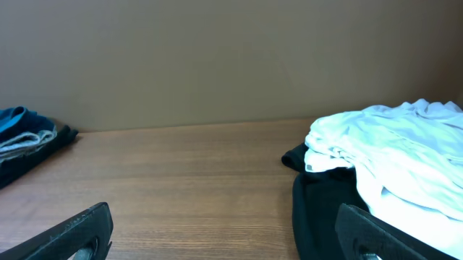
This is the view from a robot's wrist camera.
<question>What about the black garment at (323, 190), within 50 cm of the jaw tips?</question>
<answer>yes</answer>
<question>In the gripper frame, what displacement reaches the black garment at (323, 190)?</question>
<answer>13.3 cm right, 14.6 cm down, 19.6 cm forward</answer>
